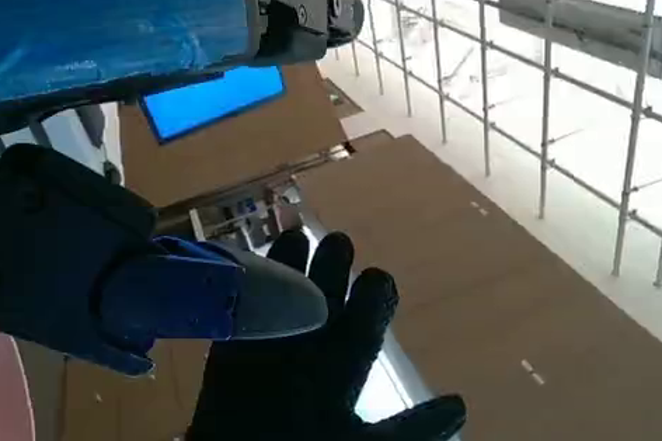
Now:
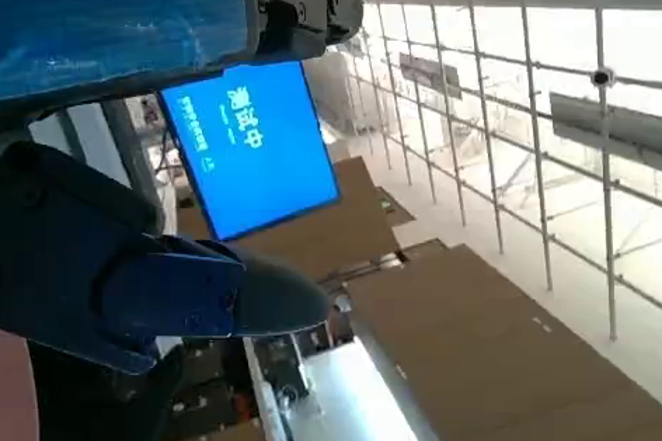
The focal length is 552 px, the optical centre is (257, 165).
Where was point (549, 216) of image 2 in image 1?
[490, 105]
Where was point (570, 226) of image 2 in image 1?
[509, 114]
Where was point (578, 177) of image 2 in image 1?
[520, 66]
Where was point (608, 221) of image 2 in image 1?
[545, 108]
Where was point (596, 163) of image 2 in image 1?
[539, 51]
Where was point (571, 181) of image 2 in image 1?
[513, 70]
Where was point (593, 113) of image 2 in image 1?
[540, 0]
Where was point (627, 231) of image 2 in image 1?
[562, 117]
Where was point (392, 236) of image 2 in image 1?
[340, 128]
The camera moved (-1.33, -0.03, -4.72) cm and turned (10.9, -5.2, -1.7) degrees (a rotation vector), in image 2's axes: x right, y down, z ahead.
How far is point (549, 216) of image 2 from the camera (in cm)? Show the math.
In image 1: (490, 105)
Lens distortion: small
Corrected for the turn = (490, 105) rotated by (-10.9, 5.2, 1.7) degrees = (551, 218)
Shift in x = 551 - 549 = 2 px, too small to triangulate
Depth ≈ 343.0 cm
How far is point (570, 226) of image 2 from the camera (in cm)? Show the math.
In image 1: (509, 114)
Lens distortion: small
Corrected for the turn = (509, 114) rotated by (-10.9, 5.2, 1.7) degrees = (573, 228)
Shift in x = 573 - 570 = 3 px, too small to triangulate
Depth ≈ 332.4 cm
